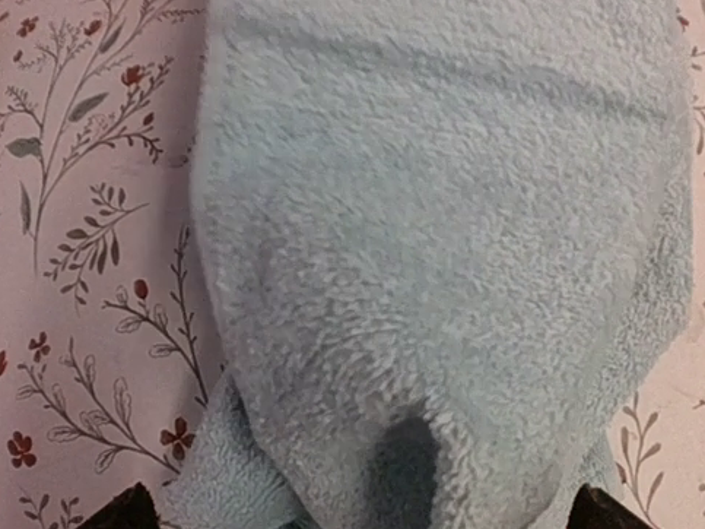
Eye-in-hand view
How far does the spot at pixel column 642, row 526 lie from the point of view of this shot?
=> The depth is 70 mm.
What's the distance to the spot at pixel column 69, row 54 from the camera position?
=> Estimated at 218 mm.
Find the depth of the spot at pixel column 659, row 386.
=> Somewhere near 146 mm.
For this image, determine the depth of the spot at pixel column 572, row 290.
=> I'd say 125 mm.
